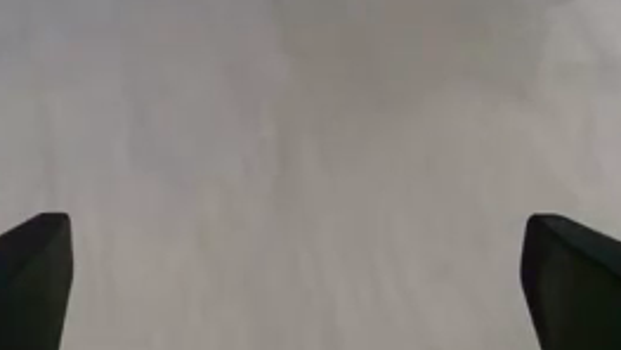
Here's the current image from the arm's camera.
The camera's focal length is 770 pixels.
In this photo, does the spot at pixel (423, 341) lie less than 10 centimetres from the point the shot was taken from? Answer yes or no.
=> no
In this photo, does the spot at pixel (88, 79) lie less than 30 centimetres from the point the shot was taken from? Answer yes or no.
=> yes
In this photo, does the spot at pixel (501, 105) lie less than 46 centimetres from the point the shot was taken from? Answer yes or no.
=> yes
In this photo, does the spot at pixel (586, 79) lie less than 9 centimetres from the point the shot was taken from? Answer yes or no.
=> no
